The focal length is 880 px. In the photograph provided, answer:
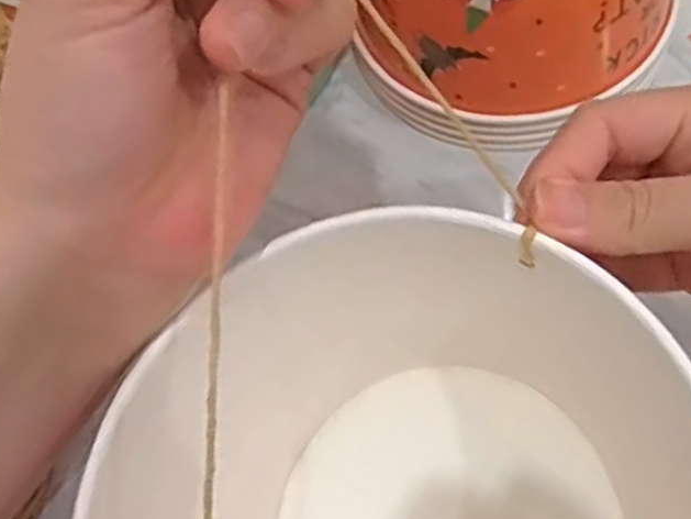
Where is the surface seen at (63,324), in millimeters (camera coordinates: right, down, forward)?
(-69, 15, 226)

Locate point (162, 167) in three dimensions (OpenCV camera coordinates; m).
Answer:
(-0.043, -0.022, 0.209)

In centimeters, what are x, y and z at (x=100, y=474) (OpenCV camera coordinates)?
(-6.3, 5.5, 24.5)

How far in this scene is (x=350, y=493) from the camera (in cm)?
35.3

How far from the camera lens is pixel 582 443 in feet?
1.12

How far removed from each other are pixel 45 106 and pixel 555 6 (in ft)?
0.70

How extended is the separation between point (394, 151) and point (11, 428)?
22.2 centimetres

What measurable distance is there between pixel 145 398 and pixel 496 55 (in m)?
0.20

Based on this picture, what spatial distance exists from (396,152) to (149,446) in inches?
8.13

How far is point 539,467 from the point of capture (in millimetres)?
340

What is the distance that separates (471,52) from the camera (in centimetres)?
35.8

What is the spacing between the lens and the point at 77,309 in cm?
22.4

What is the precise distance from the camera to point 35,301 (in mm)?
219

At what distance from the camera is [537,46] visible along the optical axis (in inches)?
13.72

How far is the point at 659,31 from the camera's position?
0.39m

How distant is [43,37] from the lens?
187 mm

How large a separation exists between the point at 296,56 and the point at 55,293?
0.08 metres
